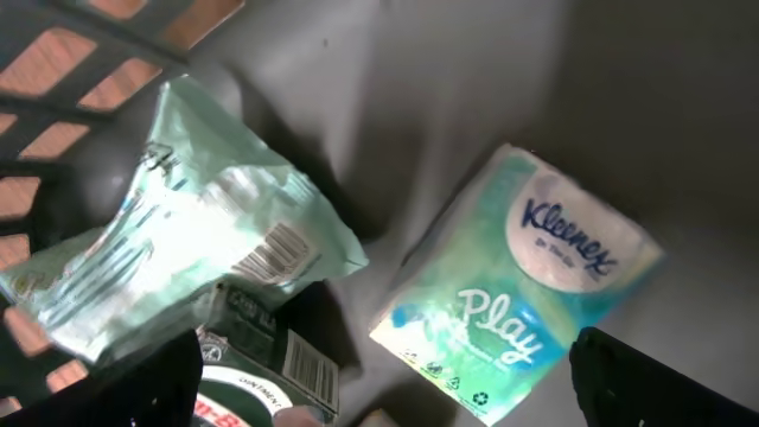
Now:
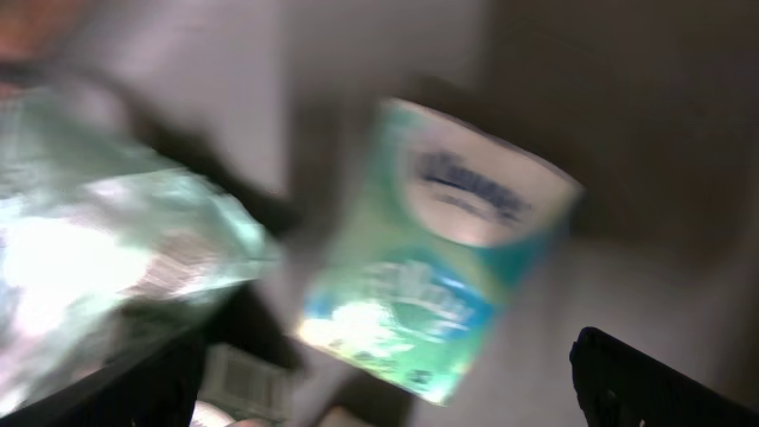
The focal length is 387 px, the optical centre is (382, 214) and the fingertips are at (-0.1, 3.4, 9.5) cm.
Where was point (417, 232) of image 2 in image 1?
[509, 267]
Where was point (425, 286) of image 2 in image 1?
[504, 316]
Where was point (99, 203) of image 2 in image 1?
[223, 186]
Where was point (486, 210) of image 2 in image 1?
[575, 259]
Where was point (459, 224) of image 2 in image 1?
[548, 268]
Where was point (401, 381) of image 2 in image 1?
[459, 398]
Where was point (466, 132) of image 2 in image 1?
[570, 185]
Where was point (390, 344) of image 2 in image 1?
[460, 363]
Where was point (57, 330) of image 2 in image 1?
[158, 291]
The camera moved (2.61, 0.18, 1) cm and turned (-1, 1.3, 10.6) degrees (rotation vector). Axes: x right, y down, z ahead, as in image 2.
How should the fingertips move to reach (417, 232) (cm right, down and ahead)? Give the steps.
In image 1: (509, 267)
Lens distortion: small
Corrected for the turn = (509, 267) rotated by (1, -1.3, -10.6) degrees = (506, 237)
Shift in x = 506 - 417 = 89 px
Pixels from centre = 506 - 382 = 124 px
Depth = (focal length * move right - pixels from centre * move ahead) / shift = (387 * 2.61 - 124 * 1) / 89 = (1010.07 - 124) / 89 = 886.07 / 89 = 10.0 cm
Right of the camera = (x - centre x) * depth / focal length = (417 - 382) * 10.0 / 387 = 0.9 cm
Down from the camera = (y - centre y) * depth / focal length = (232 - 214) * 10.0 / 387 = 0.5 cm
From the fingertips = (right, down, depth) - fingertips = (0.9, 0.5, 10.0) - (-0.1, 3.4, 9.5) = (1.0, -2.9, 0.5) cm
Between the fingers? no
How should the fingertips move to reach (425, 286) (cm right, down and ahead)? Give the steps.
In image 1: (504, 316)
Lens distortion: small
Corrected for the turn = (504, 316) rotated by (1, -1.3, -10.6) degrees = (510, 285)
Shift in x = 510 - 425 = 85 px
Pixels from centre = 510 - 382 = 128 px
Depth = (focal length * move right - pixels from centre * move ahead) / shift = (387 * 2.61 - 128 * 1) / 85 = (1010.07 - 128) / 85 = 882.07 / 85 = 10.4 cm
Right of the camera = (x - centre x) * depth / focal length = (425 - 382) * 10.4 / 387 = 1.2 cm
Down from the camera = (y - centre y) * depth / focal length = (286 - 214) * 10.4 / 387 = 1.9 cm
From the fingertips = (right, down, depth) - fingertips = (1.2, 1.9, 10.4) - (-0.1, 3.4, 9.5) = (1.3, -1.5, 0.9) cm
Between the fingers? maybe
